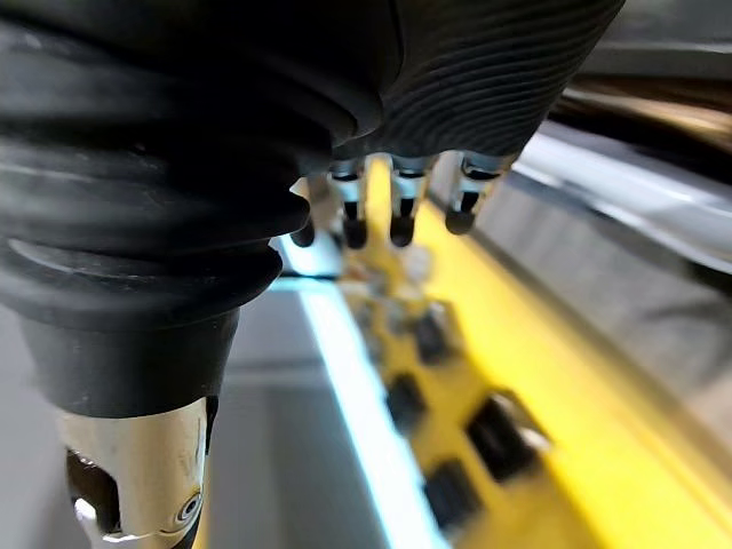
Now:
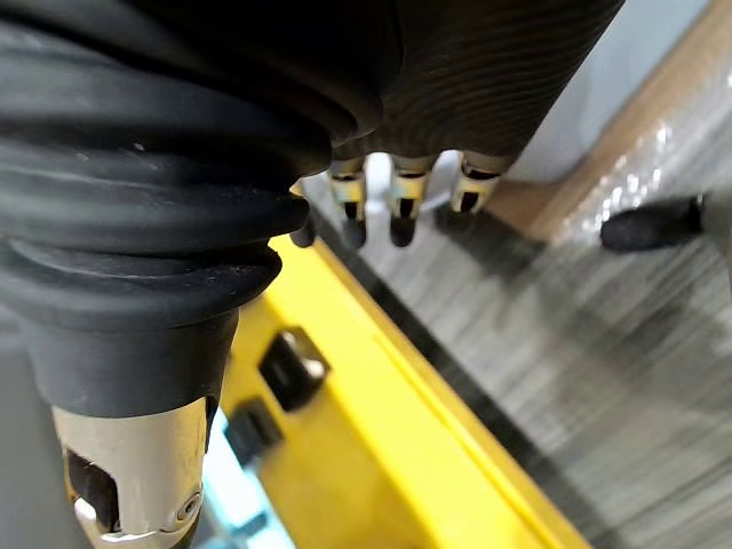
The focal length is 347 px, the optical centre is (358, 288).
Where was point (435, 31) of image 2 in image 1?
on the gripper
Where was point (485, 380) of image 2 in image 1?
out of view
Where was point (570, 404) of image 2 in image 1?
out of view
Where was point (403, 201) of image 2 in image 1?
on the gripper
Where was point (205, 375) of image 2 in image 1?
on the gripper
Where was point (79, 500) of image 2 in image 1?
on the gripper
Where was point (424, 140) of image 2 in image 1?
on the gripper
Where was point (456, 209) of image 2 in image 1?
on the gripper
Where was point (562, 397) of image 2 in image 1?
out of view
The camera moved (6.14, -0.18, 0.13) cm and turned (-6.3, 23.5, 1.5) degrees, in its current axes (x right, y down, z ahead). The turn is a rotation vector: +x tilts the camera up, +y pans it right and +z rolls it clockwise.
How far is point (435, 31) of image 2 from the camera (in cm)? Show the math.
In image 1: it moves with the camera, so can't triangulate
Depth by eye ≈ 5.7 cm
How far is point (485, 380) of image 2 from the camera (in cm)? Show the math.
In image 1: out of view, so can't triangulate
Depth by eye ≈ 61.4 cm
